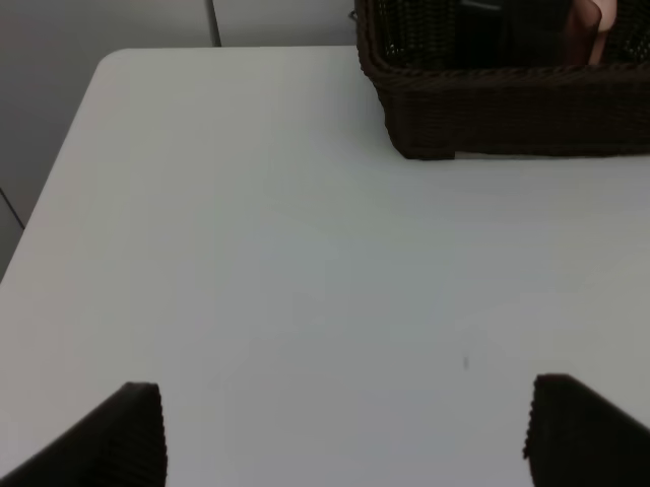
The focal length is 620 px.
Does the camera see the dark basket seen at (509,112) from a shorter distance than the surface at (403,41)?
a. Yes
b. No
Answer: a. Yes
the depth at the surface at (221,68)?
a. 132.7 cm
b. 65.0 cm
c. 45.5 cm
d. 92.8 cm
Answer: b. 65.0 cm
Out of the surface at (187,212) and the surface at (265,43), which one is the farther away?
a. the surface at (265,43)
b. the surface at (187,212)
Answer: a. the surface at (265,43)
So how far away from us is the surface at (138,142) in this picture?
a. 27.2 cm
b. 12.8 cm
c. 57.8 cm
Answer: c. 57.8 cm
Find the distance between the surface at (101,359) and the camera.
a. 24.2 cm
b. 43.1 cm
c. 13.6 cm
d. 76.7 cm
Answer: b. 43.1 cm
